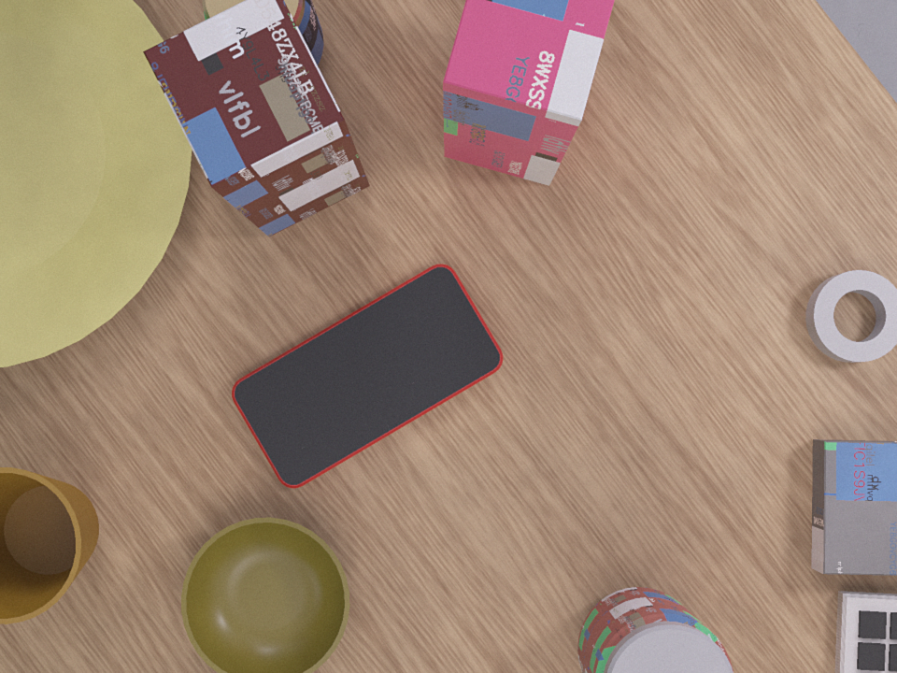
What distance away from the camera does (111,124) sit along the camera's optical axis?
0.833 m

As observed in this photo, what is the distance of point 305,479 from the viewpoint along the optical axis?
821mm

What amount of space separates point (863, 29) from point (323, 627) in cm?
128.9

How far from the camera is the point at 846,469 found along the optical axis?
2.632ft

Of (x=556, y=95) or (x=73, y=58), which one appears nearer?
(x=556, y=95)

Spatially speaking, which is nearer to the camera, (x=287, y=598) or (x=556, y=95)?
(x=556, y=95)

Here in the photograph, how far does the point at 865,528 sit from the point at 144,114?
50.4 cm

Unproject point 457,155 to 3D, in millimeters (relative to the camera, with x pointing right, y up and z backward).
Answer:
(5, 110, -820)

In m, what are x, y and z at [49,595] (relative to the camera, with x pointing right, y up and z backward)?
(-0.227, -0.148, -0.764)

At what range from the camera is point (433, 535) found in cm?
82.8

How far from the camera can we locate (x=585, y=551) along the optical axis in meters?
0.828

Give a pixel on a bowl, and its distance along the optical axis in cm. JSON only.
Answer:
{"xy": [265, 599], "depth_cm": 82.3}

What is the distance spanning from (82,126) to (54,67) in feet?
0.135

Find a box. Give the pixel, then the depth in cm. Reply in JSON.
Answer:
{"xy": [259, 114], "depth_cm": 63.2}

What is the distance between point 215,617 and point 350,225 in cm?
25.4

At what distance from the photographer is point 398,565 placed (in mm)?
827

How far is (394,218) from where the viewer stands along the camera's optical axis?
0.836 m

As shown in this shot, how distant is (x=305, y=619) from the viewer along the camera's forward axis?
2.697 feet
